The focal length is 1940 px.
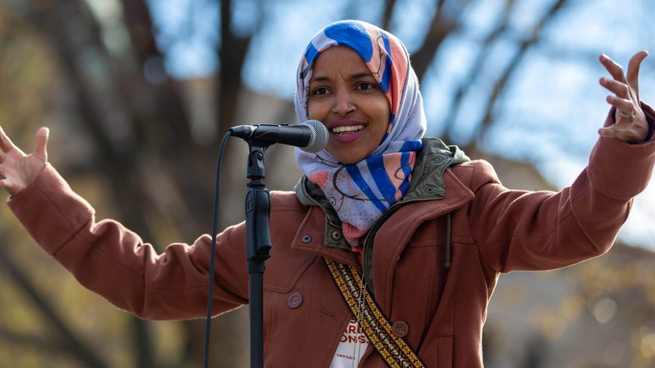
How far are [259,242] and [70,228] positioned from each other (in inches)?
61.8

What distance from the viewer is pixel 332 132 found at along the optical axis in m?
6.23

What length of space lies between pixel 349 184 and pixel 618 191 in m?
1.26

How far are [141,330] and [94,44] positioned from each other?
15.1ft

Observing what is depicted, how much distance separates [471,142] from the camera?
65.2ft

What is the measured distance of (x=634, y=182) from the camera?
198 inches

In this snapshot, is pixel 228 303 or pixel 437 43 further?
pixel 437 43

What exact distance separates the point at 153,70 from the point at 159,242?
7.02ft

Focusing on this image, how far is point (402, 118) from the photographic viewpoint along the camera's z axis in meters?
6.36

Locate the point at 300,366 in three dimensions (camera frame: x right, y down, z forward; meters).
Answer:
(-0.08, 0.55, 5.81)

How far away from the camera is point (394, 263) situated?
5.69m

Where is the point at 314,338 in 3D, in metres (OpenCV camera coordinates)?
(-0.04, 0.47, 5.85)

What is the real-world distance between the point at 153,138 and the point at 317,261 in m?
14.1

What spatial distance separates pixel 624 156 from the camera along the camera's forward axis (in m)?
4.98

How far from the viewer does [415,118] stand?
6490 millimetres

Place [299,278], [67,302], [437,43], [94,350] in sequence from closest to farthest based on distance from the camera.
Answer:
[299,278], [437,43], [94,350], [67,302]

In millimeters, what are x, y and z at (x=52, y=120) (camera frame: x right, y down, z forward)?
(-3890, -899, 27457)

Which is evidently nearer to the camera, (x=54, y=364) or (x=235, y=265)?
(x=235, y=265)

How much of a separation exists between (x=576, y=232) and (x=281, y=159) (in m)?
16.5

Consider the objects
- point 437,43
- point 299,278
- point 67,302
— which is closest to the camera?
point 299,278

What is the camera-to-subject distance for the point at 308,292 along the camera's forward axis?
6.01 m

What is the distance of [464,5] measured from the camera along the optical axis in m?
19.3
